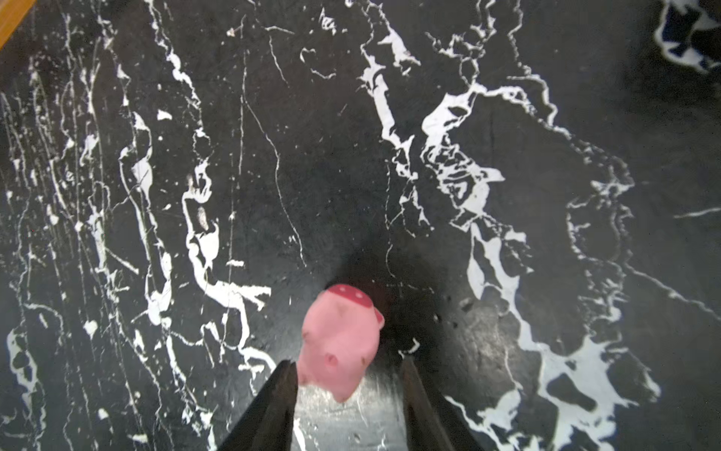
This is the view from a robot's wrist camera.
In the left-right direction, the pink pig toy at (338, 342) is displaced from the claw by 0.2 inches left.
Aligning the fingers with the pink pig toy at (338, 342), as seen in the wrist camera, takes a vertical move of 0.4 inches up.
